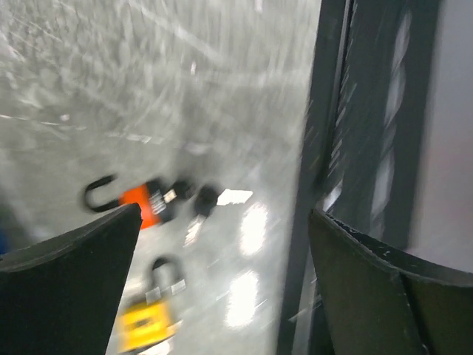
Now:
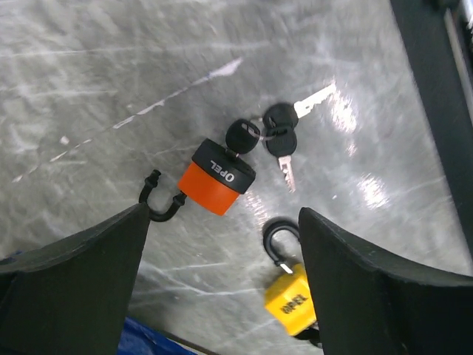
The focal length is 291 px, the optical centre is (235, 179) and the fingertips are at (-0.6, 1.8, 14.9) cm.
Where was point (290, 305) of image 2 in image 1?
[139, 323]
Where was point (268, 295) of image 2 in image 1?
[127, 309]
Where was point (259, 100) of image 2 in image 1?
[206, 176]
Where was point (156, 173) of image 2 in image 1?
[112, 177]
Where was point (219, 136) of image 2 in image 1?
[170, 180]
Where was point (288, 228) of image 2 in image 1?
[175, 267]
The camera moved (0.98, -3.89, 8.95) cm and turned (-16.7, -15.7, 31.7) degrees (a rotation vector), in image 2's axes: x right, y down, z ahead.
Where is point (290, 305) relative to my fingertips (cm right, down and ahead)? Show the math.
Match in image 1: (139, 323)
Lens distortion: small
Corrected for the turn = (139, 323) rotated by (16.7, 15.7, -31.7) degrees = (281, 235)
Disparity in y = 235 - 305 = -70 px
Pixels from centre = 235 - 179 = 56 px
Depth = (focal length * move down - pixels from centre * move ahead) / disparity = (291 * (-3.89) - 56 * 8.95) / (-70) = (-1131.99 - 501.2) / (-70) = -1633.19 / (-70) = 23.3 cm
Right of the camera = (x - centre x) * depth / focal length = (290 - 235) * 23.3 / 291 = 4.4 cm
Down from the camera = (y - centre y) * depth / focal length = (305 - 179) * 23.3 / 291 = 10.1 cm
From the fingertips = (right, down, depth) - fingertips = (4.4, 10.1, 23.3) - (-0.6, 1.8, 14.9) = (5.0, 8.3, 8.4) cm
Between the fingers? no
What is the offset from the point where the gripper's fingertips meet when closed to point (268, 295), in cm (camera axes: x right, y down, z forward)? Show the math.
Match in image 1: (127, 309)
Lens distortion: small
Corrected for the turn = (127, 309) rotated by (16.7, 15.7, -31.7) degrees = (265, 229)
Disparity in y = 229 - 295 = -66 px
Pixels from centre = 229 - 179 = 50 px
Depth = (focal length * move down - pixels from centre * move ahead) / disparity = (291 * (-3.89) - 50 * 8.95) / (-66) = (-1131.99 - 447.5) / (-66) = -1579.49 / (-66) = 23.9 cm
Right of the camera = (x - centre x) * depth / focal length = (268 - 235) * 23.9 / 291 = 2.7 cm
Down from the camera = (y - centre y) * depth / focal length = (295 - 179) * 23.9 / 291 = 9.5 cm
From the fingertips = (right, down, depth) - fingertips = (2.7, 9.5, 23.9) - (-0.6, 1.8, 14.9) = (3.3, 7.7, 9.0) cm
Between the fingers? no
